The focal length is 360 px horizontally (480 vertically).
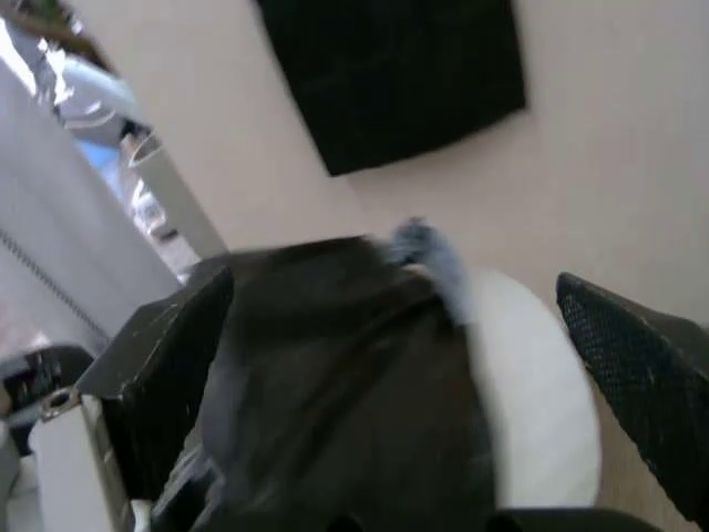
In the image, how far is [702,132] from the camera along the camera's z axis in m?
0.39

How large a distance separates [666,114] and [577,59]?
10.7 cm

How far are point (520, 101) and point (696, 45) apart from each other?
0.16 m

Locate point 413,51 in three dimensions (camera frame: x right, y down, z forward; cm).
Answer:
(7.7, -19.5, 42.8)

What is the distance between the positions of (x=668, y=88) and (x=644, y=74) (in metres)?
0.03

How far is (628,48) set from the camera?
1.220 feet

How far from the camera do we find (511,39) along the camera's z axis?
389 mm

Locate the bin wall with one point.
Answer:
[533, 388]

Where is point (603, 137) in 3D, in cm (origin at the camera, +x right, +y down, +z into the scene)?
(30.8, -11.9, 42.9)

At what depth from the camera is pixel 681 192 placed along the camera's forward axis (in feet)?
1.41

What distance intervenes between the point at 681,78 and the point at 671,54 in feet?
0.08

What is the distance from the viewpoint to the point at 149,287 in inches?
52.08

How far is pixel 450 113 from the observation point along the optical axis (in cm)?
45.4

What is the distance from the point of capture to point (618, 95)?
1.308 ft

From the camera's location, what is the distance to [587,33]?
14.88 inches
